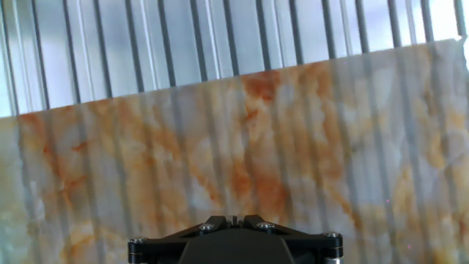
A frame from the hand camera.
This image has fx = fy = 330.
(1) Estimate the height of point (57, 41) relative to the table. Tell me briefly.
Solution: Its height is 0.0 inches.
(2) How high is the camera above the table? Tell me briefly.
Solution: The camera is at 16.0 inches.
